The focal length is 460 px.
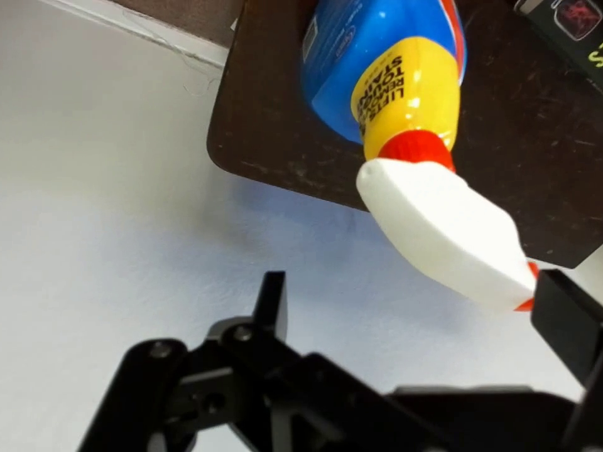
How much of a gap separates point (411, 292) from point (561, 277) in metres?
0.683

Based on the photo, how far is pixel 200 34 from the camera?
1.159 metres

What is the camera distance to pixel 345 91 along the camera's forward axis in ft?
0.845

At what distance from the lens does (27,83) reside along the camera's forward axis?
82.4cm

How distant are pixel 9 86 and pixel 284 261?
545 mm

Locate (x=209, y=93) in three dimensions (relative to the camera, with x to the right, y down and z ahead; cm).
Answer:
(-19.9, -29.0, 101.9)

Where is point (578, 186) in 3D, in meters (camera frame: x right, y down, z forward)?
(0.304, -0.044, 0.489)

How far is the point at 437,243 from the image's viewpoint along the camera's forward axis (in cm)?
16.5

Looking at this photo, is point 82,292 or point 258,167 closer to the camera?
point 258,167

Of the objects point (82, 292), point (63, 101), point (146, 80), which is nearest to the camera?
point (82, 292)

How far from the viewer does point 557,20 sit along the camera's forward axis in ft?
1.128

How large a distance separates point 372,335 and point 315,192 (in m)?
0.315

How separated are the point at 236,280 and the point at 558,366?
1.995 ft

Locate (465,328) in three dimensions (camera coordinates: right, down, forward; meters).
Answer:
(0.289, 0.182, 0.798)

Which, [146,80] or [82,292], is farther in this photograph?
[146,80]

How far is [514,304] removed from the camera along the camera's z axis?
0.184m

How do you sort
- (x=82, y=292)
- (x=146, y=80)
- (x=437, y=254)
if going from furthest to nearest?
(x=146, y=80) → (x=82, y=292) → (x=437, y=254)

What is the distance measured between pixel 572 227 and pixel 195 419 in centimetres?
54.6

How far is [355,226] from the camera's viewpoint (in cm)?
88.2

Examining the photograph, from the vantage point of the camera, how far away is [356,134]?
279 mm

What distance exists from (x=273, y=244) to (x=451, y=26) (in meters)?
0.557

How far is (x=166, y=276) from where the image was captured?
65.3 cm

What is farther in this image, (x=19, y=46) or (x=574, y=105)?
(x=19, y=46)
